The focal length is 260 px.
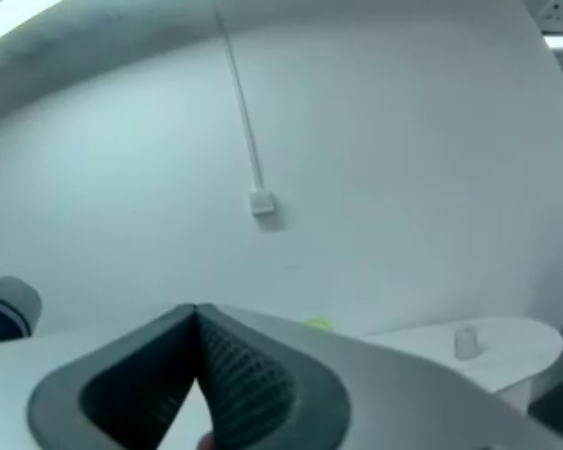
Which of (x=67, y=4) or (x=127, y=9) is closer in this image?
(x=67, y=4)

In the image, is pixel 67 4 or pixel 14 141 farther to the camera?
pixel 14 141

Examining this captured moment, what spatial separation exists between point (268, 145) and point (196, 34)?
71.8 centimetres

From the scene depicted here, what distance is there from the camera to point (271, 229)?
3.538 ft

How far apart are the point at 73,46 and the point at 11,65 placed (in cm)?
62.4

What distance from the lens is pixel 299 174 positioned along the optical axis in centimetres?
109.0

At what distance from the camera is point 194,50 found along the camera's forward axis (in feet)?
3.52

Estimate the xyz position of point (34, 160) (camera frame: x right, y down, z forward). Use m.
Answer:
(-1.331, -0.307, 1.000)

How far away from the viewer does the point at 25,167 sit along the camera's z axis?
1.00 m

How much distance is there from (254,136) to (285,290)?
641mm

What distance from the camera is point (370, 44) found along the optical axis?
1.13 m

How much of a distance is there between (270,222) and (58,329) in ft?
3.82

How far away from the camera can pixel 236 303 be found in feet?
3.49

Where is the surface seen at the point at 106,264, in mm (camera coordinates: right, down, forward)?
(-765, 211, 1028)

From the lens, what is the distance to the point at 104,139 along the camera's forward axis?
103.3 centimetres

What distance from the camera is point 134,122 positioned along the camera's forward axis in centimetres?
104.5

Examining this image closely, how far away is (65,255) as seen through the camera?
1.01m

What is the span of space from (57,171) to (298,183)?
120.6 centimetres

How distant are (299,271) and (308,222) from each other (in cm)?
19.4

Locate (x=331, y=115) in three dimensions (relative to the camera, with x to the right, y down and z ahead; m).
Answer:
(0.231, -0.456, 1.104)
